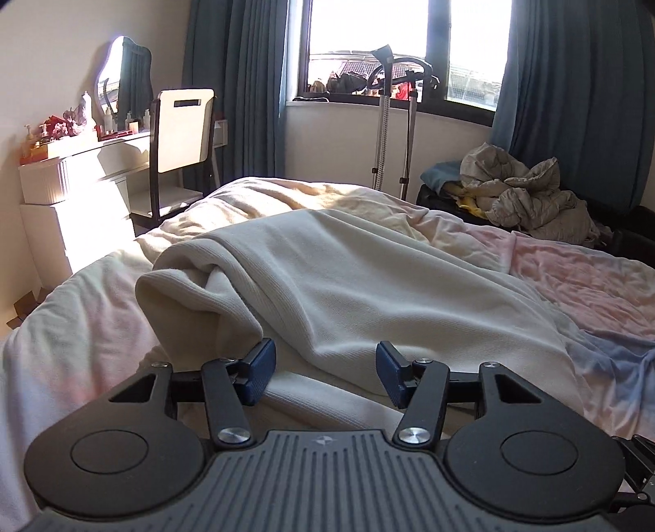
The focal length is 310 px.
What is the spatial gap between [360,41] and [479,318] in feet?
6.32

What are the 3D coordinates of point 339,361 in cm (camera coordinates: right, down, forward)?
(0.9, 4.7, 16.0)

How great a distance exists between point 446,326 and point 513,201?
1122 millimetres

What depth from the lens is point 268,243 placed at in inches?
8.91

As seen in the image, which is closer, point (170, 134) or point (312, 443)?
point (312, 443)

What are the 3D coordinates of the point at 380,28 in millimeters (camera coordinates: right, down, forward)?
(339, -1473, 1389)

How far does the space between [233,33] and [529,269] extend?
1870 mm

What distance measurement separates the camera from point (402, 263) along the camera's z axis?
0.855 feet

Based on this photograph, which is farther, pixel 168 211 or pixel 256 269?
pixel 168 211

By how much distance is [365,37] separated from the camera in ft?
4.75

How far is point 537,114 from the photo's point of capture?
3.798ft

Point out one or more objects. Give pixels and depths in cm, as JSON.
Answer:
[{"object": "white dresser", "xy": [82, 176], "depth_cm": 74.7}, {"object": "cream ribbed garment", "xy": [369, 287], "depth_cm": 23.6}, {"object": "chair", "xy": [184, 131], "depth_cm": 107.0}]

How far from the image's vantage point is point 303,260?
23.9 centimetres

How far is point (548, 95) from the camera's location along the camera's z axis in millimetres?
1095

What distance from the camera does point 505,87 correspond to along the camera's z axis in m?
1.15

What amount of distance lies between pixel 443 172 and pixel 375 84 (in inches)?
21.57

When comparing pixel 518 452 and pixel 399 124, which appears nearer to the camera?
pixel 518 452

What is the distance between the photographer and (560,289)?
0.40 m
